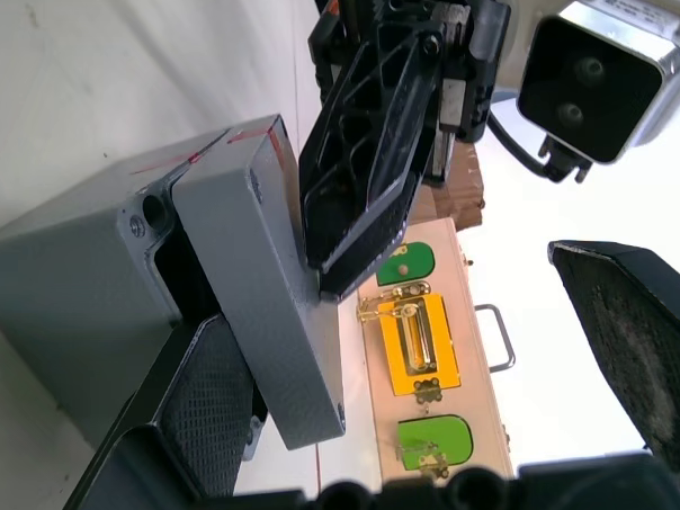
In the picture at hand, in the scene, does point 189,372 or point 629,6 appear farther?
point 629,6

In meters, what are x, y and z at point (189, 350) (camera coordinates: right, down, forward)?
(-0.024, 0.016, 0.072)

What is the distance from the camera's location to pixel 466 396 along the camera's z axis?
1.402ft

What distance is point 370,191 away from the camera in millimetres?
98

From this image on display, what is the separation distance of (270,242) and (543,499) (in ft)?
0.181

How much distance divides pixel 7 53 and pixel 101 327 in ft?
0.216

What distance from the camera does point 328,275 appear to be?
11.3 cm

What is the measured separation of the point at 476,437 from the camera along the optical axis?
41.4cm

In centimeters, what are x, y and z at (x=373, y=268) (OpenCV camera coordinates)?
(0.9, 0.4, 11.8)

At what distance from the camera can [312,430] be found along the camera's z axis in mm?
97

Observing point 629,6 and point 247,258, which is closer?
point 247,258

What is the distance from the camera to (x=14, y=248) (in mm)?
82

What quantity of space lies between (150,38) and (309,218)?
0.112 meters

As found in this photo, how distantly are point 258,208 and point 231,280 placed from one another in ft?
0.048

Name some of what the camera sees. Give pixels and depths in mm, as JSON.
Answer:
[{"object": "box", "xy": [72, 284], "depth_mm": 85}]

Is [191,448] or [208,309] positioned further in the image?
[208,309]

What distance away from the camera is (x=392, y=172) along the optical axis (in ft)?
0.338

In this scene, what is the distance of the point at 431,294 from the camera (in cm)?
46.3
